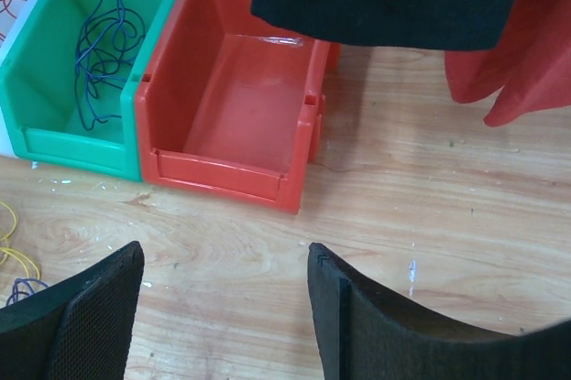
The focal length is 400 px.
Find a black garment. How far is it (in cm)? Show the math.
Position in the image: (441, 16)
Opposite edges: (259, 17), (507, 17)
Span in pixels = 507 - 259 = 248 px
Physical span ~ 8.4 cm
Depth = focal length * physical span / span in pixels = 400 * 8.4 / 248 = 13.5 cm
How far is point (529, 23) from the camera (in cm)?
17.0
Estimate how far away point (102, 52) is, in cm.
38.1
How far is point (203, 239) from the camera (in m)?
0.30
